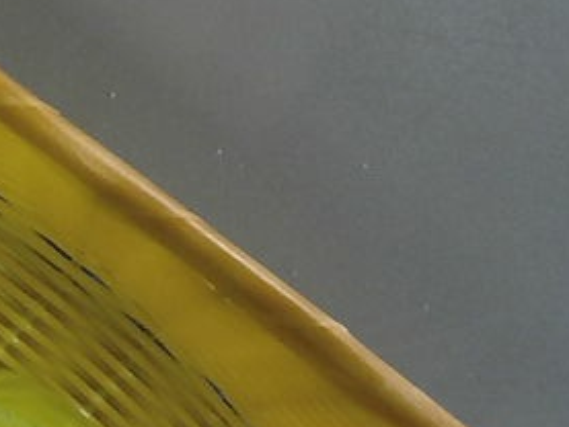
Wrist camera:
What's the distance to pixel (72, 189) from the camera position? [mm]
Roughly 236 millimeters.
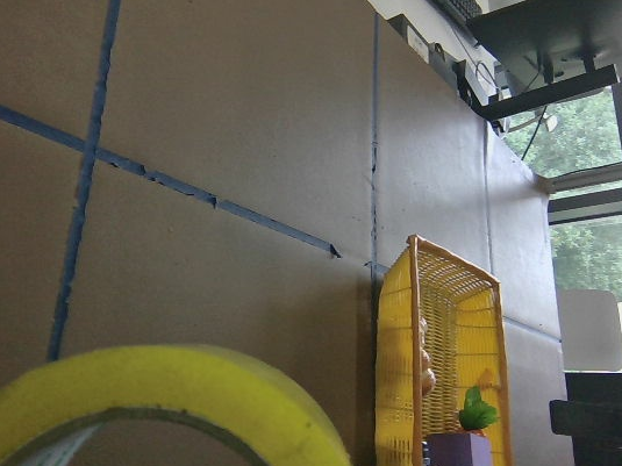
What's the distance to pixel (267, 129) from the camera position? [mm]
Roughly 572 millimeters.
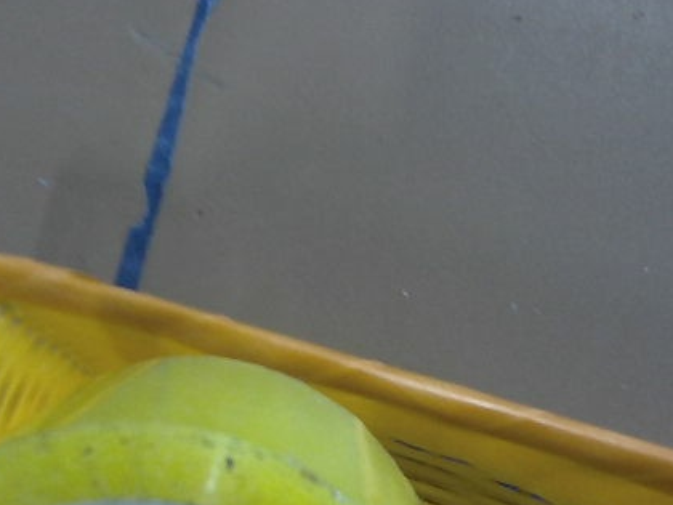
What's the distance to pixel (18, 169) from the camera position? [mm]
Roughly 301 millimeters.
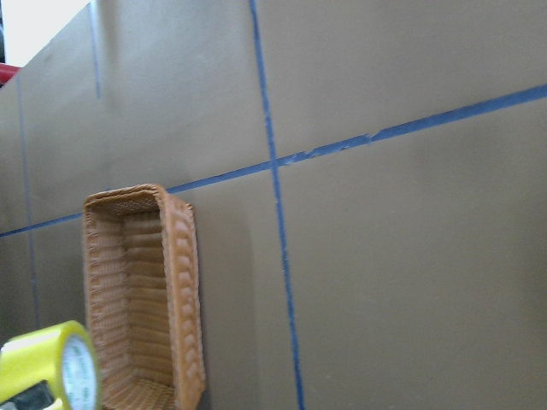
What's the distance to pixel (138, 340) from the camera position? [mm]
Roughly 674 millimeters.
